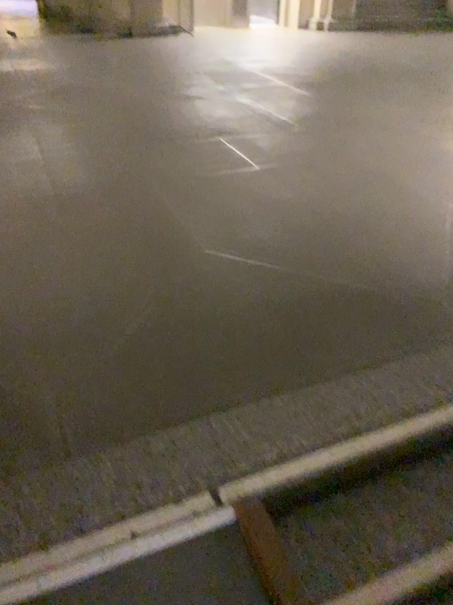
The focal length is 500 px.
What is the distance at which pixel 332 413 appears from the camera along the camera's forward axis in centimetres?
162

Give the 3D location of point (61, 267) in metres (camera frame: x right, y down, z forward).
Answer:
(-0.77, -0.14, 2.35)

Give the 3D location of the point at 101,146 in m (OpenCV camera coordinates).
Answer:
(-0.97, -1.16, 3.90)

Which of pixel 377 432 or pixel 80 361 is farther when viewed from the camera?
pixel 80 361

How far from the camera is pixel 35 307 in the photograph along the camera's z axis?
207 centimetres

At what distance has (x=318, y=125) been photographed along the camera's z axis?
4.57m

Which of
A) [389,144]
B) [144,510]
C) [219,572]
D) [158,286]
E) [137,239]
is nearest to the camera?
[219,572]

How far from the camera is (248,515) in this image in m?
1.23

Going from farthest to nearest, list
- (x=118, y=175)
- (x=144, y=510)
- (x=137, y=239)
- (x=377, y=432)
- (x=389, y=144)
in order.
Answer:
1. (x=389, y=144)
2. (x=118, y=175)
3. (x=137, y=239)
4. (x=377, y=432)
5. (x=144, y=510)

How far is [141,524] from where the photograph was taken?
1.26 metres

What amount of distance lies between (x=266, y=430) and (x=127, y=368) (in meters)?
0.55

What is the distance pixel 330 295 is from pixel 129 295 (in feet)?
2.87

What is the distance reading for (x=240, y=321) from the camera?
2.03 meters

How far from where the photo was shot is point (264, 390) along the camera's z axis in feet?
5.59

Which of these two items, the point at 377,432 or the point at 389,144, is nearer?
the point at 377,432

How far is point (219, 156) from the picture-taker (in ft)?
12.3

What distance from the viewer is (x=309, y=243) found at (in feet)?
8.53

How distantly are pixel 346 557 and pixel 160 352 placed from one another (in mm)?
909

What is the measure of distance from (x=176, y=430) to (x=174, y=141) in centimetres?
299

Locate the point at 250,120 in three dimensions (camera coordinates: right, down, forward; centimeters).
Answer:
(23, -163, 467)

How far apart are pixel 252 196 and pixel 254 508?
2181 millimetres

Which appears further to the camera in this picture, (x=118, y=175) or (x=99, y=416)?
(x=118, y=175)

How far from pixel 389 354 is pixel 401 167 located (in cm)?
221
